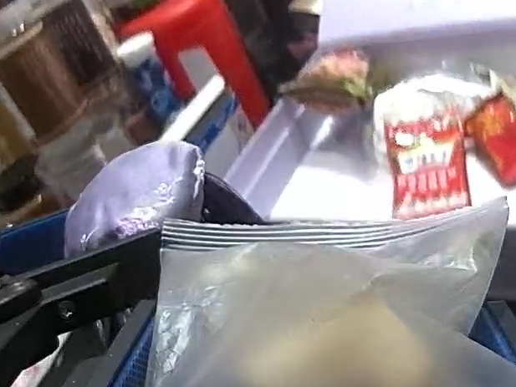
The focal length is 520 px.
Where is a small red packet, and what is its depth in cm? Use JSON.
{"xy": [428, 165], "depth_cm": 34.8}
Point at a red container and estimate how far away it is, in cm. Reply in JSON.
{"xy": [191, 18], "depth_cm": 41.4}
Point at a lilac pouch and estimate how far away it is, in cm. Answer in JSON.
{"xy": [150, 184], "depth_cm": 15.9}
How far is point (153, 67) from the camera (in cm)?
39.6
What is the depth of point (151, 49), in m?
0.393
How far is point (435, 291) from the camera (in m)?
0.093
